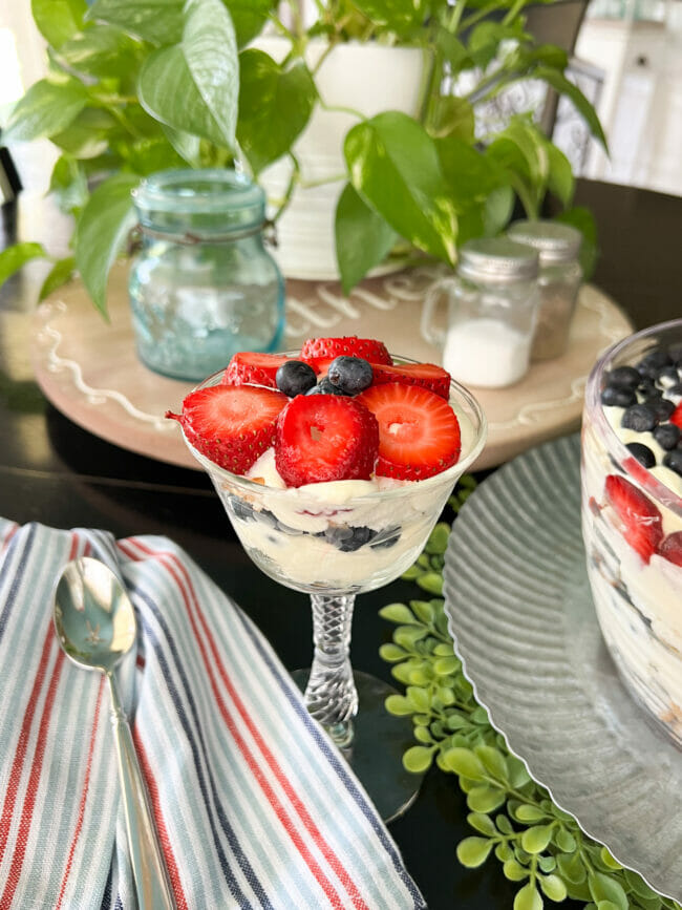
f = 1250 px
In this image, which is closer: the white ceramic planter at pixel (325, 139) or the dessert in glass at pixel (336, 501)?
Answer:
The dessert in glass
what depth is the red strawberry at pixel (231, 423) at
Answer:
40.6 cm
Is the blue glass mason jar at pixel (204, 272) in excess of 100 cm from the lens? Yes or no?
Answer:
No
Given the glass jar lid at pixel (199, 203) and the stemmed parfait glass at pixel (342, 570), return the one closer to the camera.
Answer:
The stemmed parfait glass
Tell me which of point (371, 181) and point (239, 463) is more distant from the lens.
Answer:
Point (371, 181)
